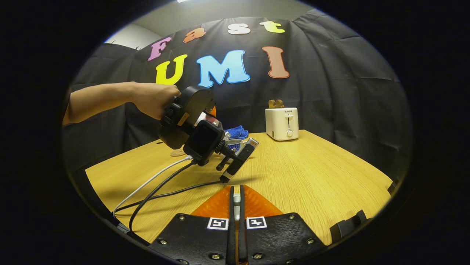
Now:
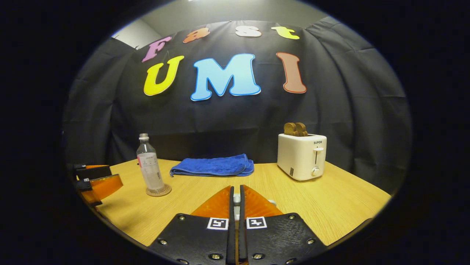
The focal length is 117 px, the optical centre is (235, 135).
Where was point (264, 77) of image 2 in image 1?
[253, 67]
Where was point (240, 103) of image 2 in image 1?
[235, 88]
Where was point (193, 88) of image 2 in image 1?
[198, 79]
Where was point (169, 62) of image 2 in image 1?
[174, 60]
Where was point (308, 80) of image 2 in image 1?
[291, 67]
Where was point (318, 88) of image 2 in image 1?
[300, 73]
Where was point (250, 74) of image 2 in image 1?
[241, 66]
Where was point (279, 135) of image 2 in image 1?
[265, 110]
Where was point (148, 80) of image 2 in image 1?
[158, 75]
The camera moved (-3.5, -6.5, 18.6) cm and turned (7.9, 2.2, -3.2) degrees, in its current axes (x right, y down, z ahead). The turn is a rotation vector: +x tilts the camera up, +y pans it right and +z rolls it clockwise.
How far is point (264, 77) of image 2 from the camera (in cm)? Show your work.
In image 1: (253, 67)
Lens distortion: too large to triangulate
Depth by eye ≈ 51.1 cm
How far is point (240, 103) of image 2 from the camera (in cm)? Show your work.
In image 1: (235, 88)
Lens distortion: too large to triangulate
Depth by eye ≈ 52.8 cm
